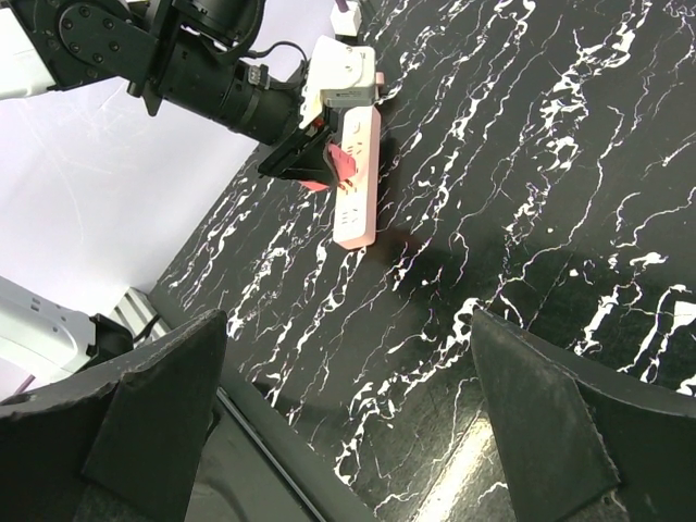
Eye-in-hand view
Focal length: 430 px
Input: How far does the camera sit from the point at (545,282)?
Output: roughly 362 mm
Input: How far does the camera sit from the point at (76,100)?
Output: roughly 635 mm
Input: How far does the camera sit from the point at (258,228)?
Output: roughly 641 mm
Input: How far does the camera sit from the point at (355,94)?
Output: roughly 326 mm
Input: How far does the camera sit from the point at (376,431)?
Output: roughly 381 mm
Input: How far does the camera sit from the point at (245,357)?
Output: roughly 522 mm
